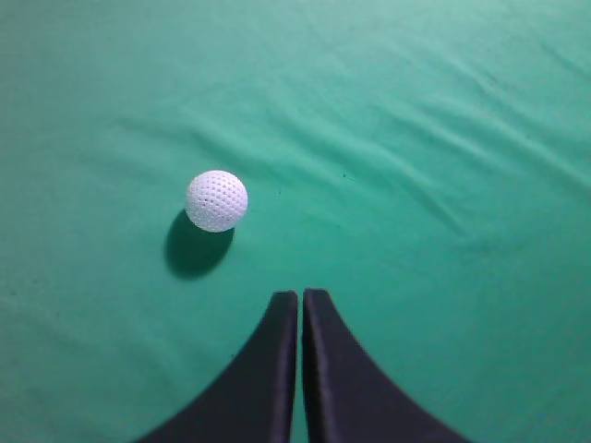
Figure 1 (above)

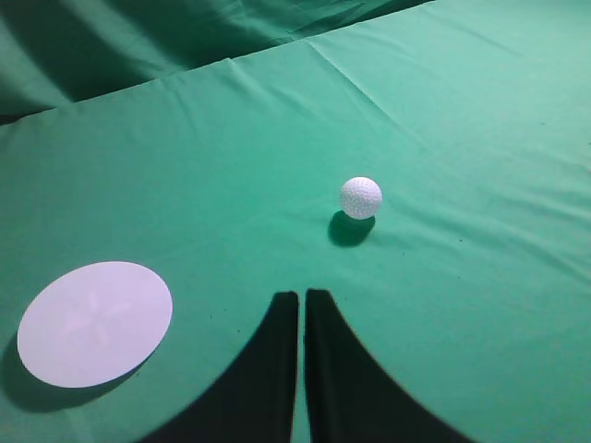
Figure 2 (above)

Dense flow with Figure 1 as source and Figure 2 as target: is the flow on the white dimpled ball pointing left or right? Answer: right
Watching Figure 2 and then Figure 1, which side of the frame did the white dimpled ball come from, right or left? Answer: right
